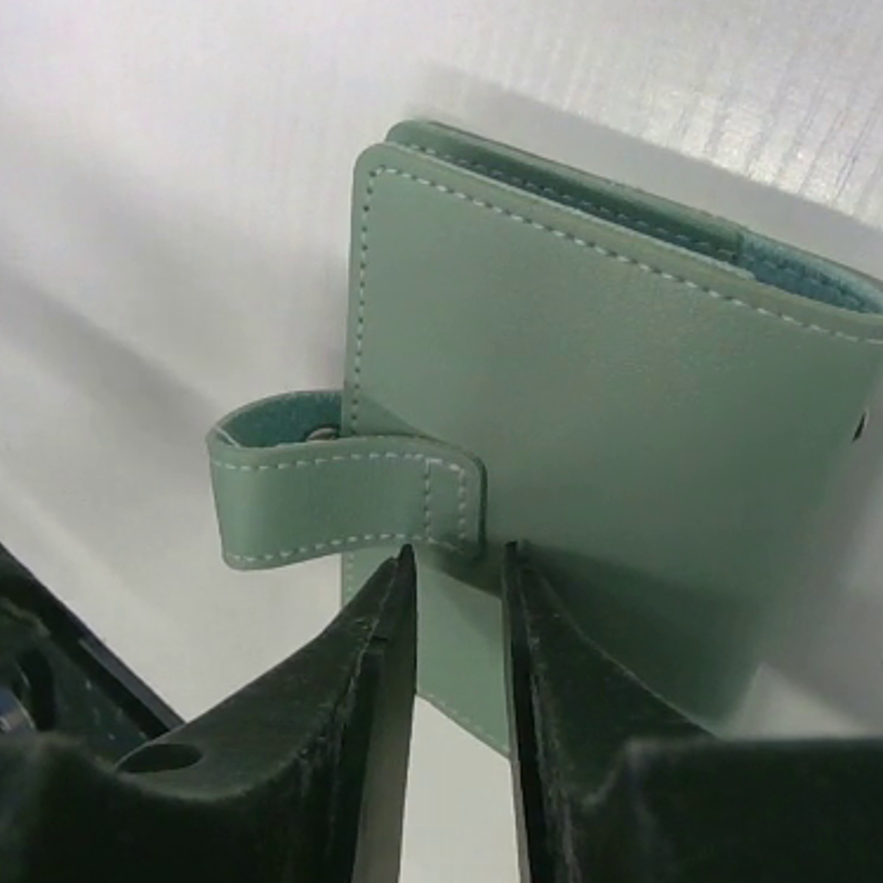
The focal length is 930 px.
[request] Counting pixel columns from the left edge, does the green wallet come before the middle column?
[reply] no
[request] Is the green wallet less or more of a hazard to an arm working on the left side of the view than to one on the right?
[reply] less
